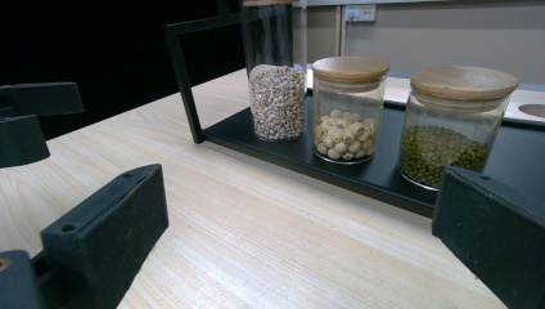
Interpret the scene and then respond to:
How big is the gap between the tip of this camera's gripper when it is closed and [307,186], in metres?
0.179

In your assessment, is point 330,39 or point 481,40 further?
point 330,39

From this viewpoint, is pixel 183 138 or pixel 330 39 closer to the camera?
pixel 183 138

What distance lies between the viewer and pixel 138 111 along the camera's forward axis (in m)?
0.525

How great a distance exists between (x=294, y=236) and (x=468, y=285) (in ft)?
0.398

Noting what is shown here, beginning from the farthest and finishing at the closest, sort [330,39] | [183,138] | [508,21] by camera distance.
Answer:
[330,39] → [508,21] → [183,138]

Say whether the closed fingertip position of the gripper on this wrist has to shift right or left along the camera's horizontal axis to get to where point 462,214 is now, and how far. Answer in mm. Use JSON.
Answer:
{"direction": "right", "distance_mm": 46}

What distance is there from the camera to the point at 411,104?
24.2cm

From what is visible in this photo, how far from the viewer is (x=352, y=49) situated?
191.5 centimetres

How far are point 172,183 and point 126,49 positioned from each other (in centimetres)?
69.6

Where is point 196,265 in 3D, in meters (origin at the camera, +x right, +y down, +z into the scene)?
(-0.058, 0.085, 0.212)

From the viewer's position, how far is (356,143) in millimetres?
286

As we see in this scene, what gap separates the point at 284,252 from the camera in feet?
0.711

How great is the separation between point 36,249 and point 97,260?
0.250m

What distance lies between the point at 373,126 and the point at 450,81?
0.263 ft

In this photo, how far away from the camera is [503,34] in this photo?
1443 mm

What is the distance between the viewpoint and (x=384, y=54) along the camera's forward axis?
5.947 feet

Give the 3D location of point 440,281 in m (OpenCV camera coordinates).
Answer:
(0.112, 0.085, 0.185)

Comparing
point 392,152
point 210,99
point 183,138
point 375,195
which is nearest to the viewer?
point 375,195

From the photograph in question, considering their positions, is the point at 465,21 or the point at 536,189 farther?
the point at 465,21

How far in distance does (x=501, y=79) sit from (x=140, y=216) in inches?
10.63

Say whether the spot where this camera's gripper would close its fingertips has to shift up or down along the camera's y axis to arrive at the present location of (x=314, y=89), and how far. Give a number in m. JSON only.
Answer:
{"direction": "up", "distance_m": 0.074}

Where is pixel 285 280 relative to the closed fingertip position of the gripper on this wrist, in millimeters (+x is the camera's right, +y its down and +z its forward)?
(1, 82, 84)

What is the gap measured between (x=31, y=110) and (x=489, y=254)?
29.8 centimetres

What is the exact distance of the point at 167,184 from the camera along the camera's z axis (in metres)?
0.311

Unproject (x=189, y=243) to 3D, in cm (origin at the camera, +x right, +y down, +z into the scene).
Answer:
(-6.9, 7.4, 23.2)

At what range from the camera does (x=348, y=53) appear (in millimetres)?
1941
